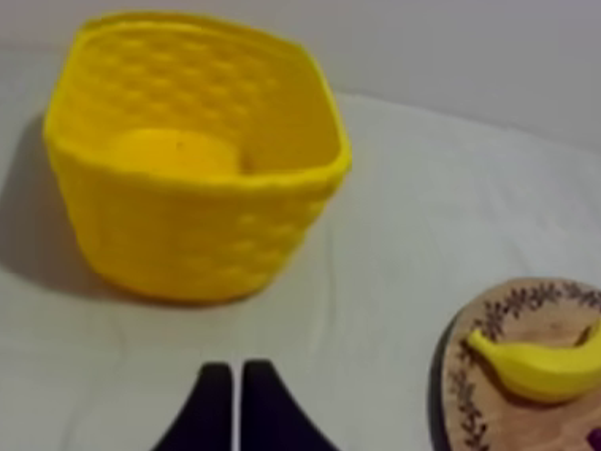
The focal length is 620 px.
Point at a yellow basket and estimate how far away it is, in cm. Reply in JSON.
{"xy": [197, 138], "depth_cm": 54.6}
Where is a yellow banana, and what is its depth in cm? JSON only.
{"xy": [547, 375], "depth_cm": 38.1}
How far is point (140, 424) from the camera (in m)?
0.344
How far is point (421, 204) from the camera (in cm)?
56.8
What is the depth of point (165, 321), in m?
0.406
